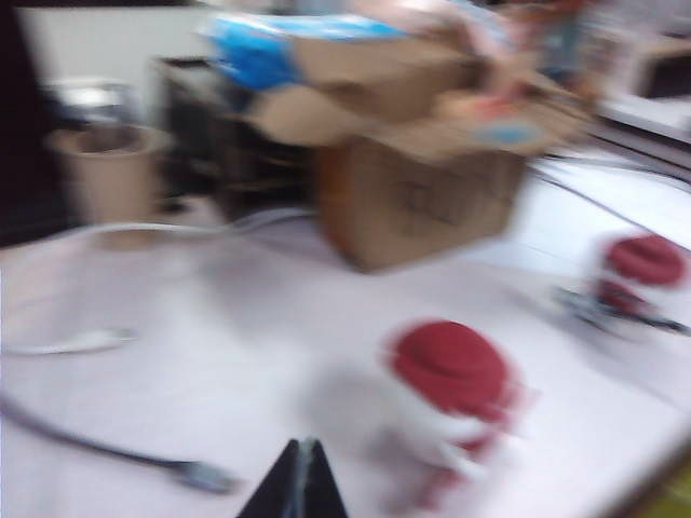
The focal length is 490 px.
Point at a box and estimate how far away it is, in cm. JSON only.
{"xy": [432, 206], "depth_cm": 41.8}
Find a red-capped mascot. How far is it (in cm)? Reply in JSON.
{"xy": [448, 378], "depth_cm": 23.3}
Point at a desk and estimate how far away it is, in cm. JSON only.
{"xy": [217, 357], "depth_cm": 32.9}
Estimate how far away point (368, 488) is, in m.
0.26
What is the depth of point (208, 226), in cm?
48.0
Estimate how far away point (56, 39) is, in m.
0.53
